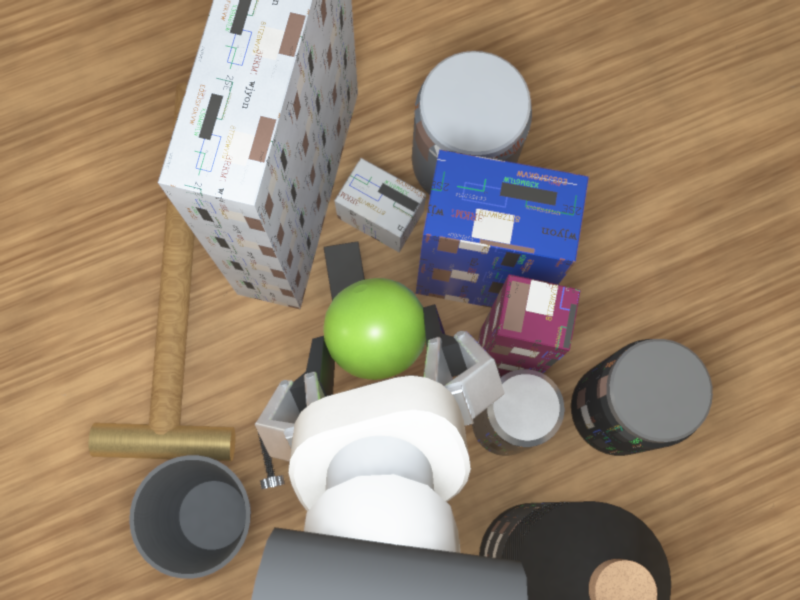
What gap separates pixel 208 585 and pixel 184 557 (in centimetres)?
5.6

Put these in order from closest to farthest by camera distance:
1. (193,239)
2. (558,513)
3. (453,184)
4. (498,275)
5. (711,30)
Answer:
(558,513)
(453,184)
(498,275)
(193,239)
(711,30)

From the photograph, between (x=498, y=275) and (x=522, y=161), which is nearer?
(x=498, y=275)

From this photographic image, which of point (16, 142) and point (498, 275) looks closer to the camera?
point (498, 275)

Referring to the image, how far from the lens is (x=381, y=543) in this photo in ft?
1.26

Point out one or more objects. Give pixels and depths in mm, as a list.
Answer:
- can (520, 414): 680 mm

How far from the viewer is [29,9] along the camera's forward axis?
2.889 ft

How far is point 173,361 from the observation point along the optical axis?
0.80 metres

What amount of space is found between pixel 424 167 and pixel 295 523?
0.30 metres

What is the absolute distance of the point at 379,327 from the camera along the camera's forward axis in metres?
0.55

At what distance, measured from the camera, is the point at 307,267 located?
0.81 metres

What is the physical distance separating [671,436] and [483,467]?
0.593ft

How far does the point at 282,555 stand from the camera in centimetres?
36.2

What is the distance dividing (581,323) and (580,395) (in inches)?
3.18

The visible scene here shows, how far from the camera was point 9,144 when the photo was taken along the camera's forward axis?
0.85 metres

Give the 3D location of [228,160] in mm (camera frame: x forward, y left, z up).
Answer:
(546, 94, 76)

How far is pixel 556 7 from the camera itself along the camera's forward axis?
887 mm

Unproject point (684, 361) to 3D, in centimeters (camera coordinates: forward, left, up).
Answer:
(68.3, -19.4, -4.2)
